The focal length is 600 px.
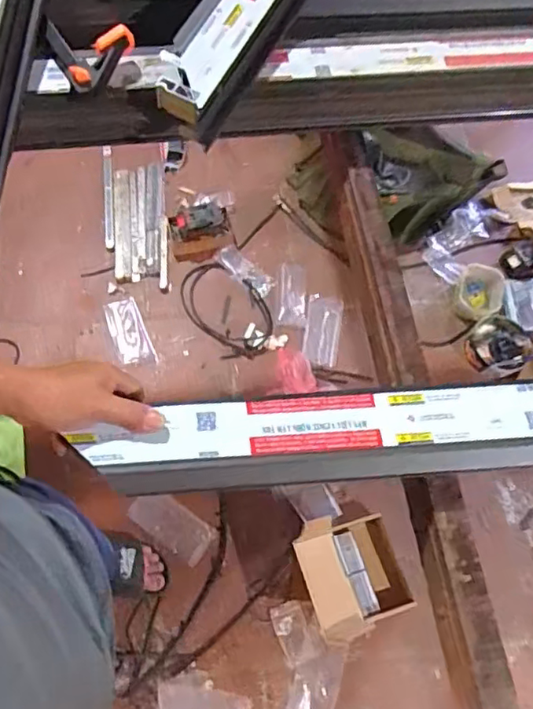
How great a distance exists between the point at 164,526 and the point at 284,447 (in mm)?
864

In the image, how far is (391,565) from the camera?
135.3 centimetres

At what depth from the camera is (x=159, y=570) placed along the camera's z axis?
1.307 m

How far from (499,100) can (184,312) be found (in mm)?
951

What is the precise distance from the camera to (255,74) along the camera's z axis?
652mm

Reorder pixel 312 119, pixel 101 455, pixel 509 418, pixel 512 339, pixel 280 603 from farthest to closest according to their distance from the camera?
pixel 512 339 → pixel 280 603 → pixel 312 119 → pixel 509 418 → pixel 101 455

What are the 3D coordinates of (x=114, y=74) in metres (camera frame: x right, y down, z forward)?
(-0.173, -0.318, 0.639)

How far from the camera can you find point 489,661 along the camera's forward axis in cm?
55.1

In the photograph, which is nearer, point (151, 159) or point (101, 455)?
point (101, 455)

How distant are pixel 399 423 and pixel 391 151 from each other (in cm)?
127.2

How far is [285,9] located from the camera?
0.660 metres

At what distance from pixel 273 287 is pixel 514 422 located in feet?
3.407

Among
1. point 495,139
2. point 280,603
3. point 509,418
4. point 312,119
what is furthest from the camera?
point 495,139

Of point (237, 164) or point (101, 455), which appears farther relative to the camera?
point (237, 164)

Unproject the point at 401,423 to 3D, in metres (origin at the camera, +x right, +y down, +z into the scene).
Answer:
(0.122, 0.062, 0.573)

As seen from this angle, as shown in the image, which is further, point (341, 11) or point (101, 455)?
point (341, 11)

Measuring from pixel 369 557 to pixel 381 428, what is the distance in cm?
87.6

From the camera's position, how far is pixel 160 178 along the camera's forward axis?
1639mm

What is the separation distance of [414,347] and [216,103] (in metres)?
0.332

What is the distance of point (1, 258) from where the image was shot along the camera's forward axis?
1.515 m

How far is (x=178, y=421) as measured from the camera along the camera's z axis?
0.548 metres

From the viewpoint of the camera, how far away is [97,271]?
60.00 inches

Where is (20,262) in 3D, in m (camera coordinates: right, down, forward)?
(-0.644, -0.242, 1.492)
